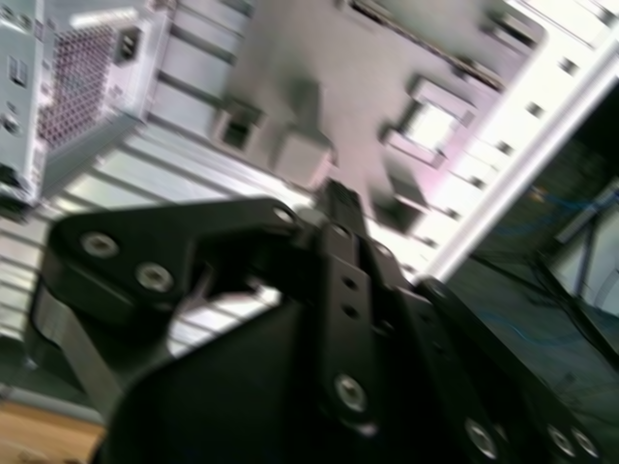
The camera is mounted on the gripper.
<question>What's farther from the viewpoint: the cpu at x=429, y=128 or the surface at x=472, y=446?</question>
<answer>The cpu at x=429, y=128.</answer>
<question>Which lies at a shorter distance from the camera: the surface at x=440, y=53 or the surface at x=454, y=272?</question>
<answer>The surface at x=440, y=53.</answer>
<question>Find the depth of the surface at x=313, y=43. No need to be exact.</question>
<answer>~31 centimeters.</answer>
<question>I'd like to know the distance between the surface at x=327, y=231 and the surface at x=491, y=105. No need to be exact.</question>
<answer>~28 centimeters.</answer>
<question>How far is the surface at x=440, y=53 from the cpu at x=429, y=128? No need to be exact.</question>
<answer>~6 centimeters.</answer>
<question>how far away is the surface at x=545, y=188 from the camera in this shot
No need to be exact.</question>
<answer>~131 centimeters.</answer>
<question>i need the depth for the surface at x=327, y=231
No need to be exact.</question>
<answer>~12 centimeters.</answer>
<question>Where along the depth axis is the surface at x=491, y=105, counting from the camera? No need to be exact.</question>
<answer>~33 centimeters.</answer>
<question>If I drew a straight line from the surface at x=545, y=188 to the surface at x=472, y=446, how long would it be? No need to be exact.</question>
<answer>~149 centimeters.</answer>
